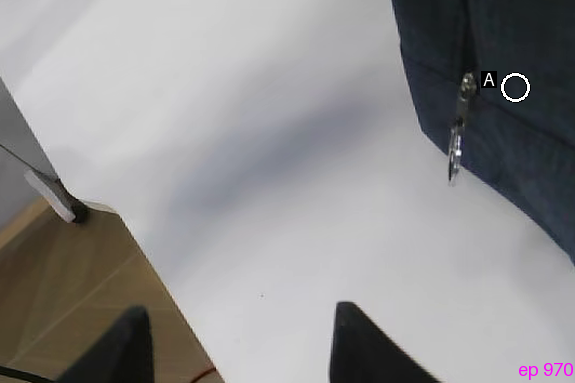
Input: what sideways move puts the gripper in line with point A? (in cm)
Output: 10.1 centimeters to the right.
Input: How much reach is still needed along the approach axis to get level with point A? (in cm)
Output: About 9.2 centimeters.
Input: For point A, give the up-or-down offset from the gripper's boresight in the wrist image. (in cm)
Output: 4.0 centimeters up.
